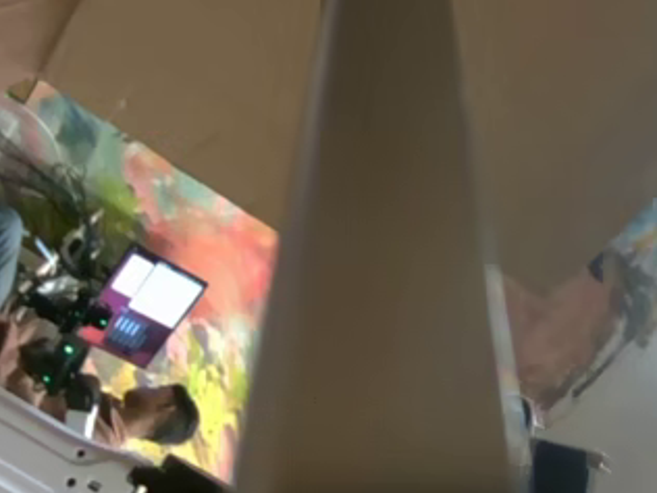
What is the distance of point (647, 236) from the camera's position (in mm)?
2855

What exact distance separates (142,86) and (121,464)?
60.9 cm

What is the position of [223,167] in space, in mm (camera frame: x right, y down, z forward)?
(-147, -113, 975)

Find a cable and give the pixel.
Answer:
[566, 485]

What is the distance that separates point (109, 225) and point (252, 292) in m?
0.593

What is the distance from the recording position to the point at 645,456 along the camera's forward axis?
259.2 cm

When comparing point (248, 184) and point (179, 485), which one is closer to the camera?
point (179, 485)

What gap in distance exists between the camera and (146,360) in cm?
266.1

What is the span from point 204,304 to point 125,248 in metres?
0.380

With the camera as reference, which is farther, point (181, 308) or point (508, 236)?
point (181, 308)

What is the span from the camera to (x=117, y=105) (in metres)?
0.957

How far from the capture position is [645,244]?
9.394ft

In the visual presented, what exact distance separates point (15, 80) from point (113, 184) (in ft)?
5.616

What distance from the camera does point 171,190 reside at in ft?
8.413

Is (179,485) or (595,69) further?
(595,69)

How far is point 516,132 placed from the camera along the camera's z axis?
89.4 centimetres

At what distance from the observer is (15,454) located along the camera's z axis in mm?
456

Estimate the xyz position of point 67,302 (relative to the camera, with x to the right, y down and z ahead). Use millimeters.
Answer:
(-845, 183, 2281)
